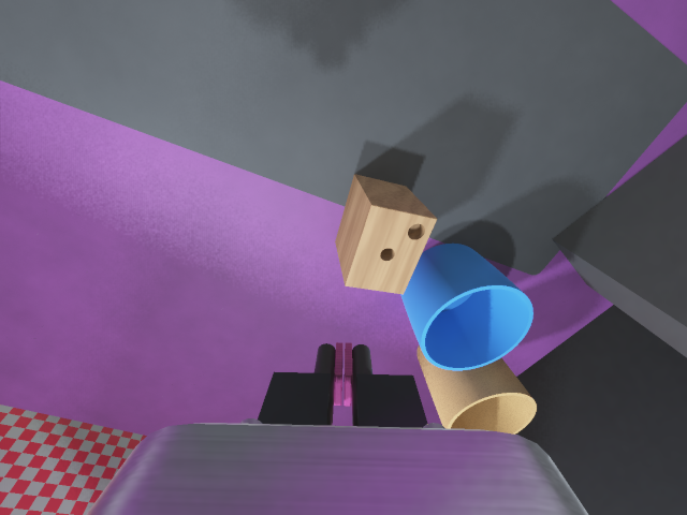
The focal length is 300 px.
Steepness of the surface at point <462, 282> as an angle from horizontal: 89°
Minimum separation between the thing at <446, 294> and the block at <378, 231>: 3.5 centimeters
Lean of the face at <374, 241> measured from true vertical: 90°
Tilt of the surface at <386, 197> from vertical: 0°
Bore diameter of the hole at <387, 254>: 1.2 centimeters
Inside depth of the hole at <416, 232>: 1.2 centimeters
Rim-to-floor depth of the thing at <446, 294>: 8.3 centimeters
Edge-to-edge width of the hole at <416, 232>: 1.4 centimeters
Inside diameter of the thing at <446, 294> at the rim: 10.4 centimeters
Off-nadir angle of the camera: 32°
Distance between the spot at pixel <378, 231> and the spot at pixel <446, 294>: 9.7 centimeters
